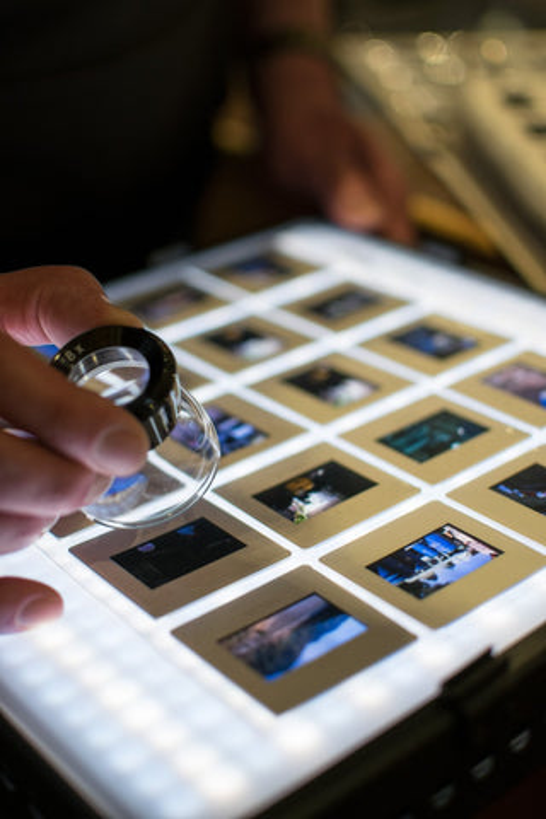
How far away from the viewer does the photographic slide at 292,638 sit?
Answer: 41.9 centimetres
